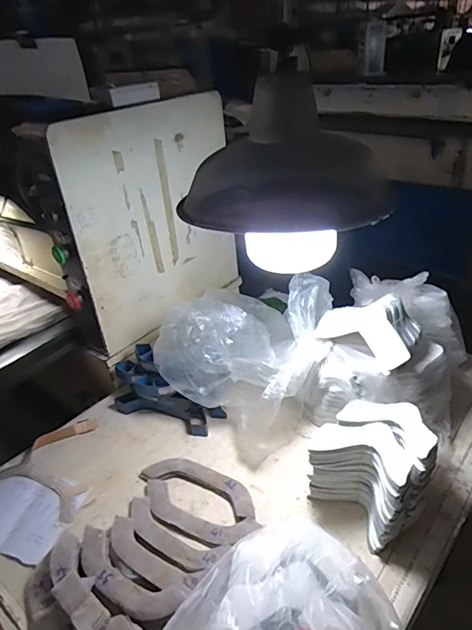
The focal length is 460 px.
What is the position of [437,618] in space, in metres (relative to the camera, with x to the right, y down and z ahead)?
(0.603, 0.907, 1.361)

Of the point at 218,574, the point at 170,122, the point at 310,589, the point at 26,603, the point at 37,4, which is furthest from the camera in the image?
the point at 170,122

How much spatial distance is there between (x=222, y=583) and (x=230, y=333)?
0.513m

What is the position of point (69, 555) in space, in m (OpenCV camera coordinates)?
(-0.256, 0.369, 0.700)

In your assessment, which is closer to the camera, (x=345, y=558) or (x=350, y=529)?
(x=345, y=558)

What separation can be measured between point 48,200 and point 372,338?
669mm

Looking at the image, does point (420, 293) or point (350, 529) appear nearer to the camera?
point (350, 529)

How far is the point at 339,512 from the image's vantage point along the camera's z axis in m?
0.771

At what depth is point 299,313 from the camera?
859 mm

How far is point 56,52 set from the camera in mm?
666

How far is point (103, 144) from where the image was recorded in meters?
0.853

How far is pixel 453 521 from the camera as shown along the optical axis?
29.22 inches

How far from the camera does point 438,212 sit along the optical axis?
5.708 ft

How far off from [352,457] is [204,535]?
0.271m

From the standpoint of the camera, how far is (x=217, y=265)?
4.053 ft

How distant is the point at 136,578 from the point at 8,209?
2.897 ft

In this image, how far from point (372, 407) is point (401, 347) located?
0.396ft

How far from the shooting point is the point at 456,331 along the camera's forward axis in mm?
1011

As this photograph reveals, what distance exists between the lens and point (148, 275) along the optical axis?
1.055 m

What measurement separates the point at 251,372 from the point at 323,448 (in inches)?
7.88

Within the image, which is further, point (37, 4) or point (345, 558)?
point (37, 4)

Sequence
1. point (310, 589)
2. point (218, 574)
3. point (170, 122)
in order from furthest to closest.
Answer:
point (170, 122) > point (218, 574) > point (310, 589)

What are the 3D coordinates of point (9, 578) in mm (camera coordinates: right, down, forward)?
(-362, 421, 727)
